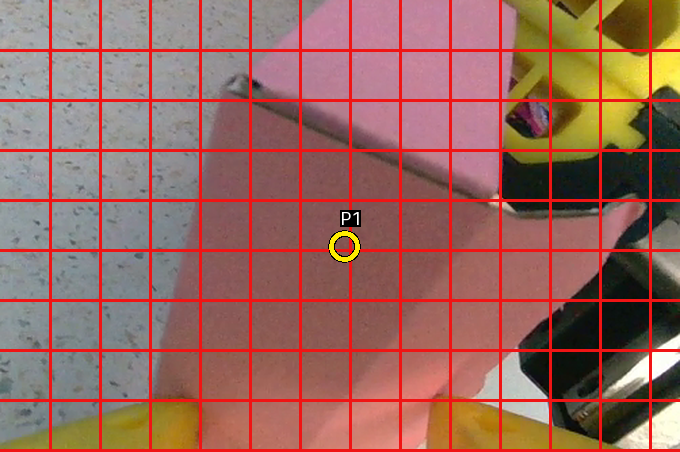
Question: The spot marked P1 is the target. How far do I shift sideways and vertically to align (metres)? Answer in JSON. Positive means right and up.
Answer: {"right_m": 0.004, "up_m": 0.045}

